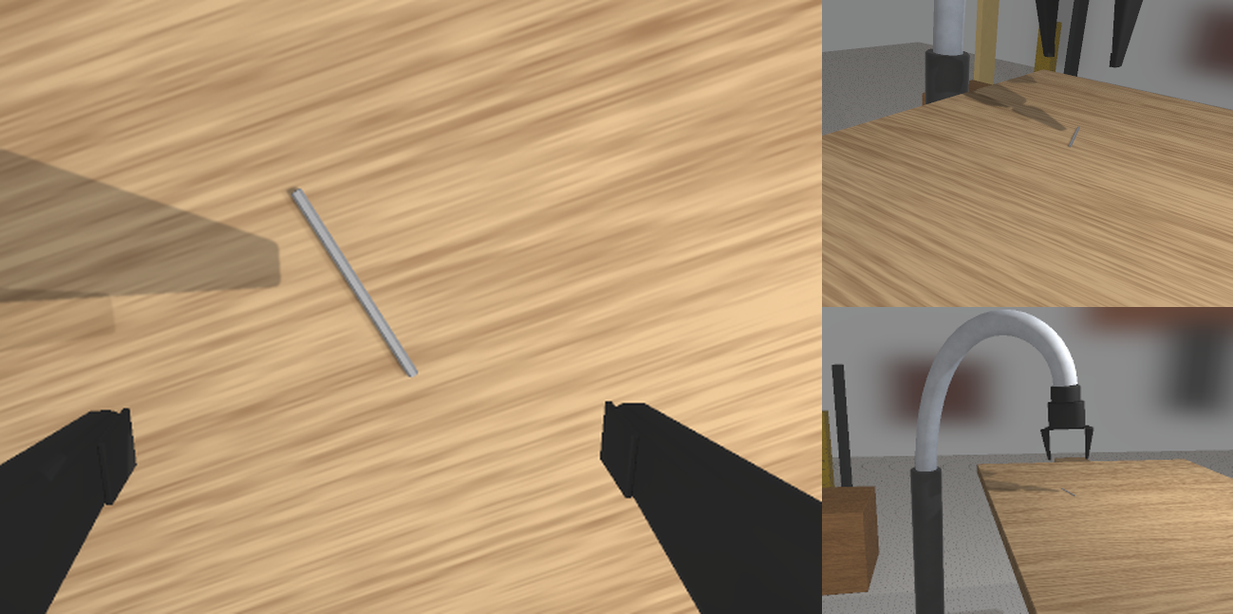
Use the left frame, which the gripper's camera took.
> What advance is still needed to bring the fingertips level with the driver bit at (354, 280), in inches? Answer in a sentence.
Along where the gripper points, the separation between its tips and the driver bit at (354, 280) is 3.5 inches.
